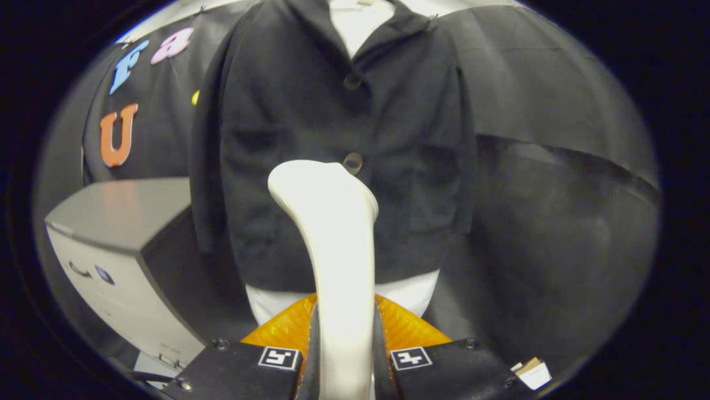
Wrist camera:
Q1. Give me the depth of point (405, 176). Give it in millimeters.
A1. 260 mm

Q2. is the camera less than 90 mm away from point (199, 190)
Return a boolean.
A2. False

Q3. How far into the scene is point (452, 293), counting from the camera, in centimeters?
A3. 72 cm

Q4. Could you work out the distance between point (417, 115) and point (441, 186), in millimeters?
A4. 115 mm

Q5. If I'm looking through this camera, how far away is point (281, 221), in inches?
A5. 9 in

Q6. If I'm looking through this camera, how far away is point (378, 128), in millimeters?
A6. 235 mm

